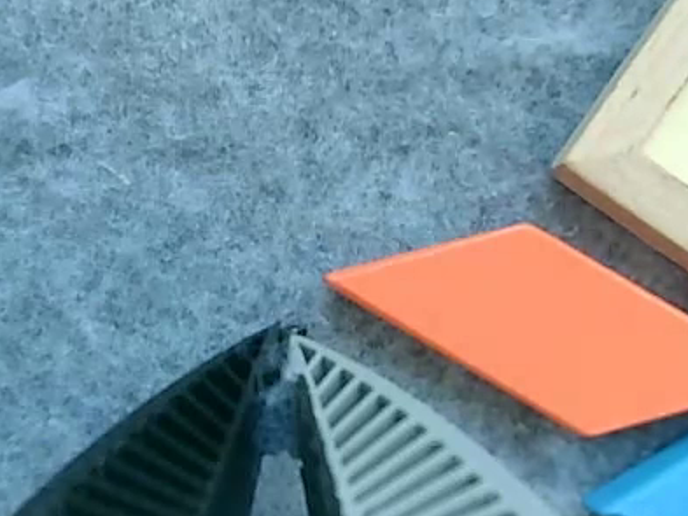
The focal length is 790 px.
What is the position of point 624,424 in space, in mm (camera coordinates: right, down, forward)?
(43, 26, 125)

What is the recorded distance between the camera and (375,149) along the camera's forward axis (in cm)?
13.4

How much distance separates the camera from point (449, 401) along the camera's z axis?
0.133m

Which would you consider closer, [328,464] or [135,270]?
[328,464]

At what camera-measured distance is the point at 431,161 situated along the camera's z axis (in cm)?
13.4

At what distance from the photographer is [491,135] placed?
135 millimetres

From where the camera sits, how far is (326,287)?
133 mm

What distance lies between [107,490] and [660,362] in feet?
0.276

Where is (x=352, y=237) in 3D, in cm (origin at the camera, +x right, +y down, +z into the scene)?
(0.1, -0.4, 13.3)

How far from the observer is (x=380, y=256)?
0.438 feet

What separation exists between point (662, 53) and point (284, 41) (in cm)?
6.2

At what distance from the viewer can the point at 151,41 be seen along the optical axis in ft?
0.437

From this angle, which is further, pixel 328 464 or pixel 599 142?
pixel 599 142

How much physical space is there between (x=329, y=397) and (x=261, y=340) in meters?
0.017

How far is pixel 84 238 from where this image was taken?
131mm

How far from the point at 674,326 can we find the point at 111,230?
0.092 m

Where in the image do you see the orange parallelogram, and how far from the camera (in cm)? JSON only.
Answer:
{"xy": [552, 326], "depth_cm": 12.5}
